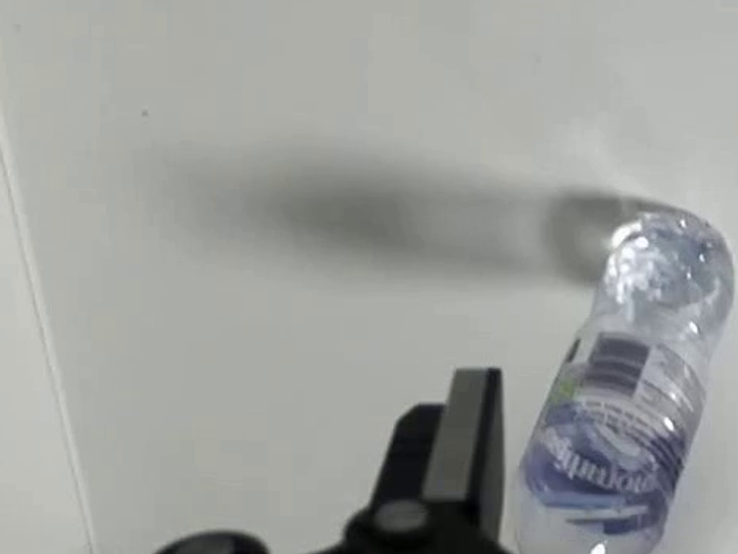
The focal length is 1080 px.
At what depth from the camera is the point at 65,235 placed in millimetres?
753

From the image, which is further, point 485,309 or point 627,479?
point 485,309

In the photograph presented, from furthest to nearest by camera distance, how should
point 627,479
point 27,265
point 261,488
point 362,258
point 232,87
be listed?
1. point 261,488
2. point 27,265
3. point 362,258
4. point 232,87
5. point 627,479

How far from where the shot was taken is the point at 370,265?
64.4cm

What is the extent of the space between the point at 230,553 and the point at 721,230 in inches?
17.52

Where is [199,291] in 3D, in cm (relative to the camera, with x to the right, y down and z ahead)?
(-10.6, 1.0, 73.2)

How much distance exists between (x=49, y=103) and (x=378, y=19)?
24.0 centimetres

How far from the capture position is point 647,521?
0.429m

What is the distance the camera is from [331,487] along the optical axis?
2.681 feet

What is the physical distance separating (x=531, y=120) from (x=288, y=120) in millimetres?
142

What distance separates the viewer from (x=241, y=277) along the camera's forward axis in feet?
2.306

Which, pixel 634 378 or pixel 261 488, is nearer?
pixel 634 378

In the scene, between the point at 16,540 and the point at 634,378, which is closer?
the point at 634,378

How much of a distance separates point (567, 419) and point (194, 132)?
0.307 metres

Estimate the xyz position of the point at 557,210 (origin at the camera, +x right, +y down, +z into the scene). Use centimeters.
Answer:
(9.8, -3.5, 55.3)

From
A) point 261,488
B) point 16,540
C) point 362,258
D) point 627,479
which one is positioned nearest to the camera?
point 627,479

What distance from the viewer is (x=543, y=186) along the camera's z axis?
1.795ft

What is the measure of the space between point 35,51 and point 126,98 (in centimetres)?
5.7

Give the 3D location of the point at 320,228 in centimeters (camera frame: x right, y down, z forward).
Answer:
(-2.6, -2.8, 64.3)

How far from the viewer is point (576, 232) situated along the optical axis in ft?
1.827

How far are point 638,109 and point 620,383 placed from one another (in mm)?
140

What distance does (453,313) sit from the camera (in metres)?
0.638

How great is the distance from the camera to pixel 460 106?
1.770 feet
